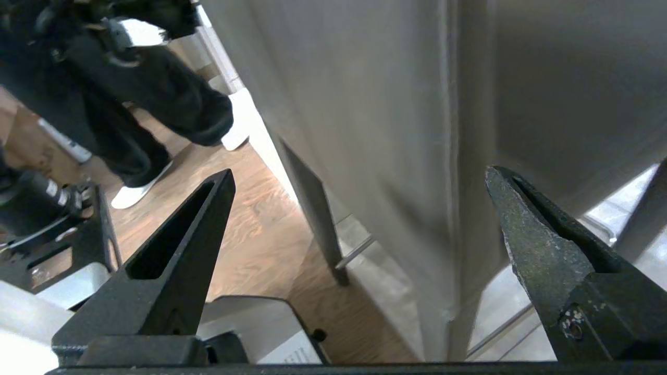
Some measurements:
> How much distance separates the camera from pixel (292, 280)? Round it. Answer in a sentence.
The distance between the lens and pixel (292, 280) is 89 cm.
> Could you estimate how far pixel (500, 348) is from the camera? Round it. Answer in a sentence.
As far as I can tell, pixel (500, 348) is 67 cm from the camera.
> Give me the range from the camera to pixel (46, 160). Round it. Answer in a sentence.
The estimated depth of pixel (46, 160) from the camera is 160 cm.
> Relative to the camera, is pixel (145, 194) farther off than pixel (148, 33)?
Yes
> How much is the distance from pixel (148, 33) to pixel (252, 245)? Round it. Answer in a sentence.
A string stretched from pixel (148, 33) to pixel (252, 245) would measure 69 cm.
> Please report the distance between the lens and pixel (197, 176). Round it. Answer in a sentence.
In camera coordinates, pixel (197, 176) has a depth of 138 cm.
